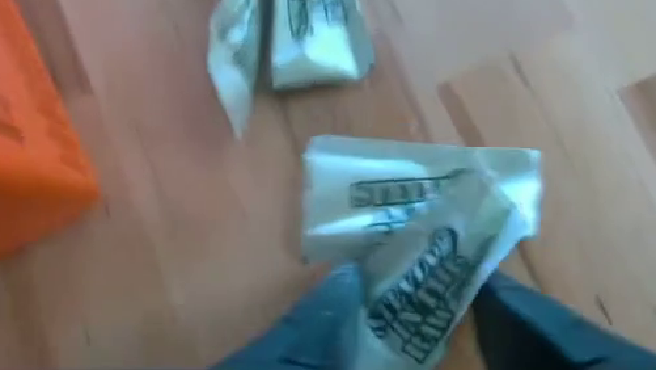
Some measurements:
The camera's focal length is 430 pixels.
left/right shift for the orange tray @ (7, 139) (cm; count right as positive) ... -8
wrist image vertical delta from the tool axis to the crumpled white-and-green Stevia packet @ (420, 252) (cm; positive means down) ... -1
